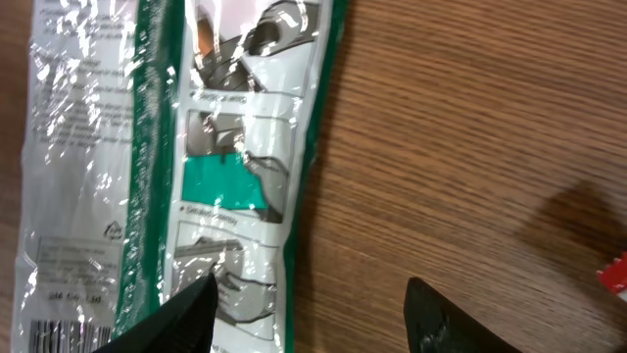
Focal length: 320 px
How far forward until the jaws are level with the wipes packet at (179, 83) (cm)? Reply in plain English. The fingertips would come level with the wipes packet at (179, 83) after a forward move of 6.0 cm.
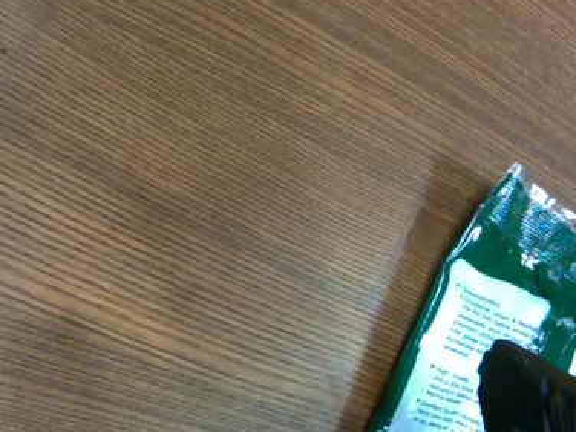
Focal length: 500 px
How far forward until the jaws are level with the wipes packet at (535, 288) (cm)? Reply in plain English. The fingertips would come level with the wipes packet at (535, 288) after a forward move of 11.5 cm.
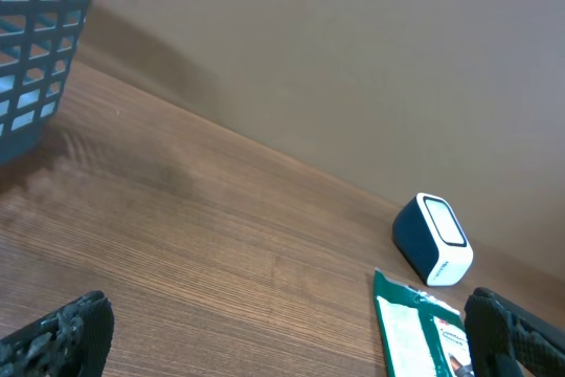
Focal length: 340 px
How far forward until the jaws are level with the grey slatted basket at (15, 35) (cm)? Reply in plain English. The fingertips would come level with the grey slatted basket at (15, 35) after a forward move of 17.6 cm.
